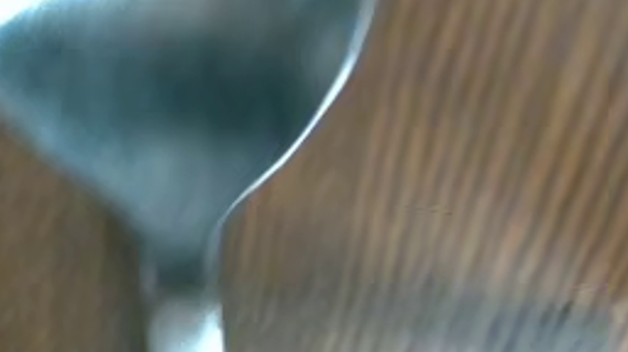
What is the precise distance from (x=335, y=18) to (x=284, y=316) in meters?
0.040

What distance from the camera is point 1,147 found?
85mm

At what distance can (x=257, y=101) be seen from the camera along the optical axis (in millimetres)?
84

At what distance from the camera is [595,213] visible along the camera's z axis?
0.316ft

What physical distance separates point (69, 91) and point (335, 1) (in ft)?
0.096

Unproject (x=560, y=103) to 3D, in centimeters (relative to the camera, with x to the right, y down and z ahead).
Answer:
(2.7, -0.8, 8.8)

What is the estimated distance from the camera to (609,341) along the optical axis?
108 mm

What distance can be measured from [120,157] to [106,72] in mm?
10

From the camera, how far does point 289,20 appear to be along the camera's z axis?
80 millimetres

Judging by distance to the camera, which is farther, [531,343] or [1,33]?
[531,343]

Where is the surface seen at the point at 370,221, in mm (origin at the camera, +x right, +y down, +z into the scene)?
(7, 5, 94)

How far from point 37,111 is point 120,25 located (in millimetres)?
13

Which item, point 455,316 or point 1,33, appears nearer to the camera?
point 1,33

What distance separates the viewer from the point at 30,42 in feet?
0.257

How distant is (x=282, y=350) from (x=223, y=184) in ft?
0.085

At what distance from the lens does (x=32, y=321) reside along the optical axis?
9.8 cm

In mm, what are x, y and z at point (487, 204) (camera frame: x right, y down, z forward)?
(20, 3, 94)

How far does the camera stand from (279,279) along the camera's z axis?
0.097 m

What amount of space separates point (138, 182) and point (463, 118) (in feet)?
0.120

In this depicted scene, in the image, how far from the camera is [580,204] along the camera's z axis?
9.5cm
